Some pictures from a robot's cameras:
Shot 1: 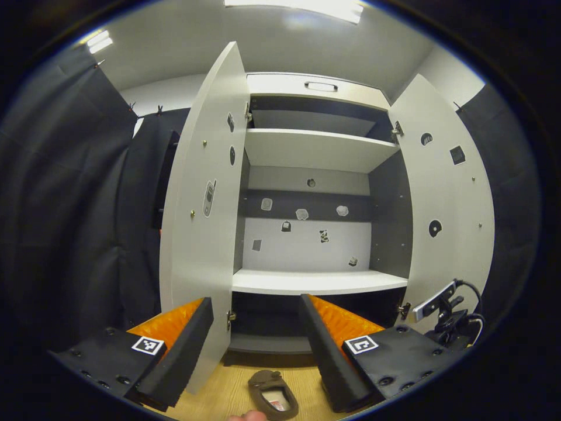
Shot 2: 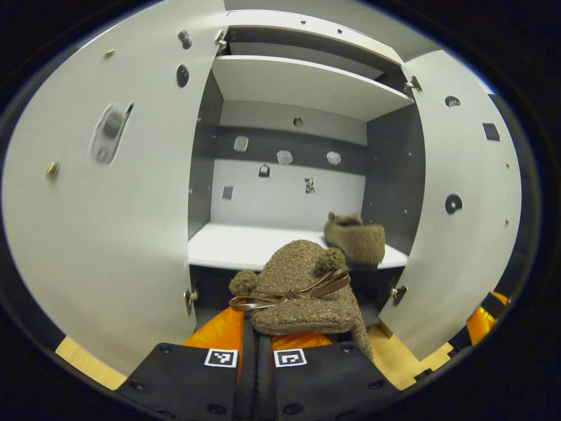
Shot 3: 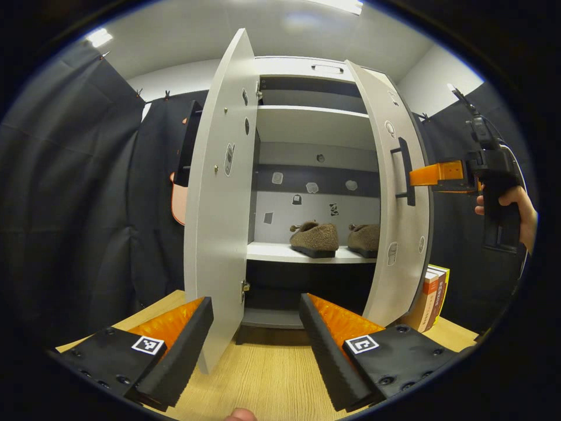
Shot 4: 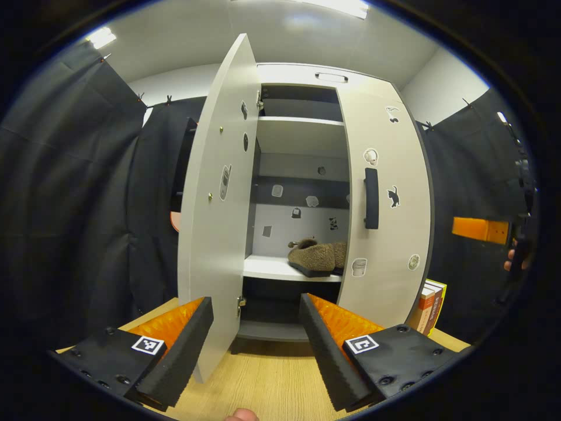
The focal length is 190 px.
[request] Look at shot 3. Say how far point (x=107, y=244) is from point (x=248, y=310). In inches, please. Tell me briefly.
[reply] I get 31.4 in.
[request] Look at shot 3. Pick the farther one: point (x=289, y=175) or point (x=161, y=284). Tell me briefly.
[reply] Point (x=161, y=284) sits farther back.
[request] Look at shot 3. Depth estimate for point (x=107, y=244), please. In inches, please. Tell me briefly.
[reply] The depth is 24.4 in.
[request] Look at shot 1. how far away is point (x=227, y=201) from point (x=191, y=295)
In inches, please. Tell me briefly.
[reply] I'd say 8.0 in.
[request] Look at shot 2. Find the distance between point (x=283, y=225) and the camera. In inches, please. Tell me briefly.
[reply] Its depth is about 23.7 in.
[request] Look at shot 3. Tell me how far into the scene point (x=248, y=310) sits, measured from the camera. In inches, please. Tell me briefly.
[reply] Maybe 17.9 in.
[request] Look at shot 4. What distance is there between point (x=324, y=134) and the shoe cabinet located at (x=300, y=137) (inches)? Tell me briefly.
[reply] Best guess: 3.3 in.
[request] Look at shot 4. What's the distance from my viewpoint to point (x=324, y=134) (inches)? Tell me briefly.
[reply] That's 22.1 in.
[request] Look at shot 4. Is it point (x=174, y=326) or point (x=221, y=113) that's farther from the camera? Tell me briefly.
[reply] Point (x=221, y=113) sits farther back.
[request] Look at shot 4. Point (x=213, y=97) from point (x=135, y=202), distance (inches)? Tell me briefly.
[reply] About 36.5 in, straight-line.
